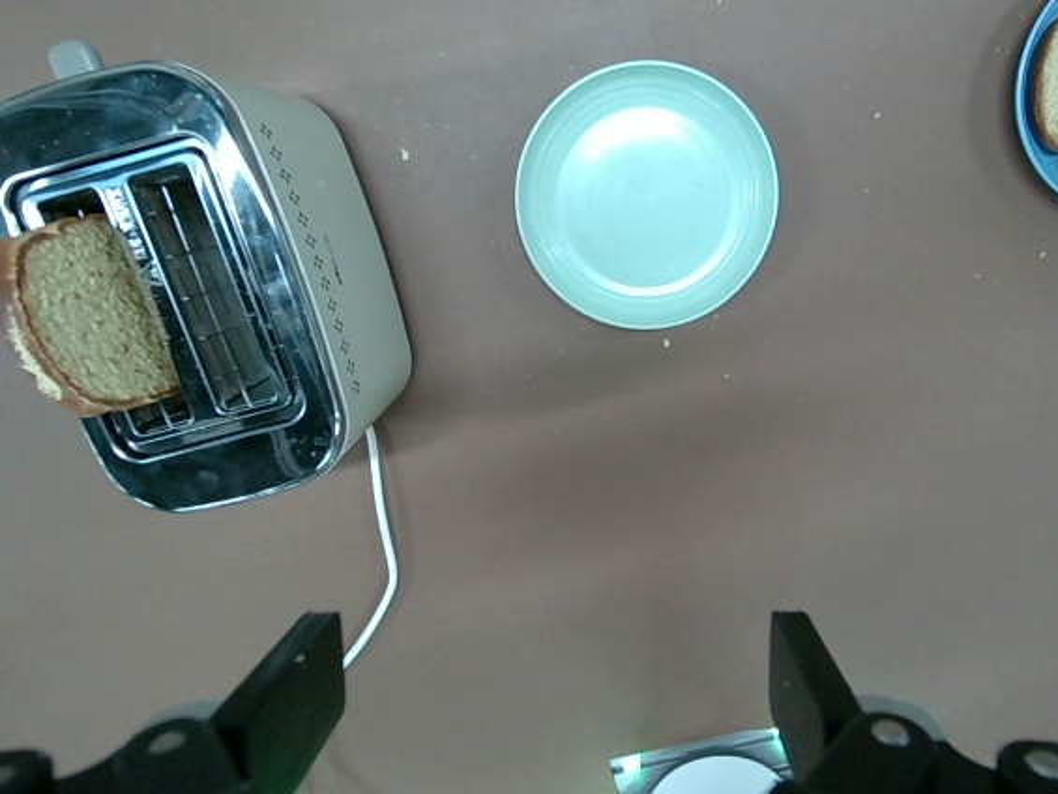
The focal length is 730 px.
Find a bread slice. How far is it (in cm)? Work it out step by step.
Position in the image: (85, 330)
Edge pixels: (48, 226), (112, 410)
Apparent size = √((112 − 48)² + (410 − 226)²) = 195 px
True size ≈ 10.1 cm
Distance from the camera = focal length × true size / apparent size = 730 × 10.1 / 195 = 37.8 cm
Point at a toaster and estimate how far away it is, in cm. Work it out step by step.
Position in the image: (221, 176)
Edge pixels: (128, 64), (290, 486)
Apparent size = √((290 − 128)² + (486 − 64)²) = 452 px
True size ≈ 24.5 cm
Distance from the camera = focal length × true size / apparent size = 730 × 24.5 / 452 = 39.6 cm
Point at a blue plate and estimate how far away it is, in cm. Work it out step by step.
Position in the image: (646, 176)
Edge pixels: (646, 62), (646, 328)
Apparent size = 328 − 62 = 266 px
True size ≈ 19.9 cm
Distance from the camera = focal length × true size / apparent size = 730 × 19.9 / 266 = 54.6 cm
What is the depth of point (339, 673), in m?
0.149
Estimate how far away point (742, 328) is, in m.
0.597
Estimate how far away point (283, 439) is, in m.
0.423
